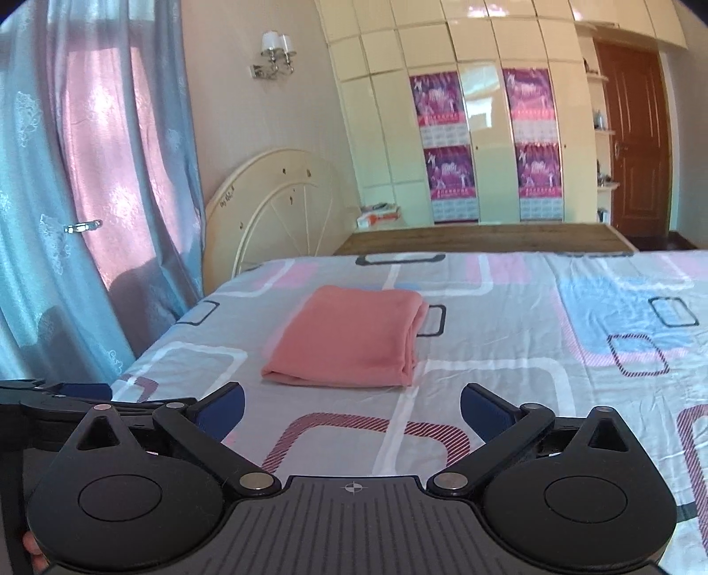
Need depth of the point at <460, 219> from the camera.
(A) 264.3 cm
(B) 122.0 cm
A
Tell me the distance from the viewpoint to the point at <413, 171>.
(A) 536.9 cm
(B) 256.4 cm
B
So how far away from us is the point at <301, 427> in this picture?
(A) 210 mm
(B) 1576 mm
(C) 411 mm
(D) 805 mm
C
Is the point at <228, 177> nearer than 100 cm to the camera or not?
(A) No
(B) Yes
A
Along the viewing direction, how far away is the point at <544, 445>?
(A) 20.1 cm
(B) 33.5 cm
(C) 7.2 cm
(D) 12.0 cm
C
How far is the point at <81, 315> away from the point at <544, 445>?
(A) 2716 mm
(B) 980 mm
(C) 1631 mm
B
